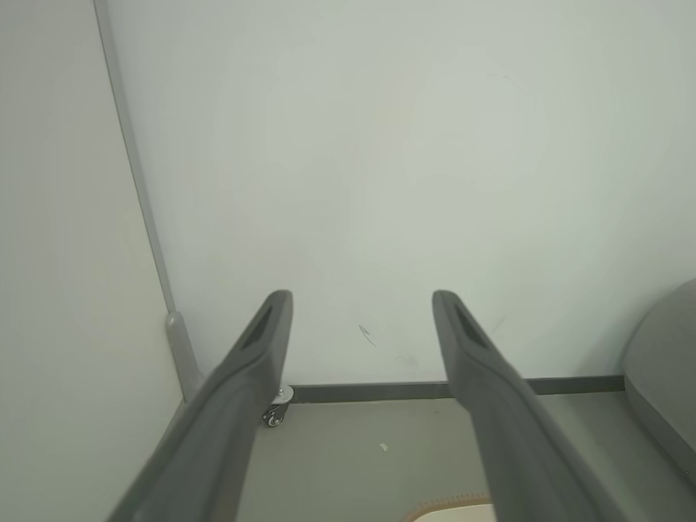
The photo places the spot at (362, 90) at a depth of 48.6 centimetres.
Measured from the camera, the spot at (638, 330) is 64.7 centimetres away.
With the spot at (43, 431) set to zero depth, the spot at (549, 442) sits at -31.5 centimetres.
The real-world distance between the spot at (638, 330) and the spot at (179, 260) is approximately 86.2 centimetres.
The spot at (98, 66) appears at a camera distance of 43.1 centimetres.
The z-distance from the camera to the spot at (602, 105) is 48.3 centimetres.
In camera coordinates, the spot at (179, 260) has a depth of 60.5 centimetres.
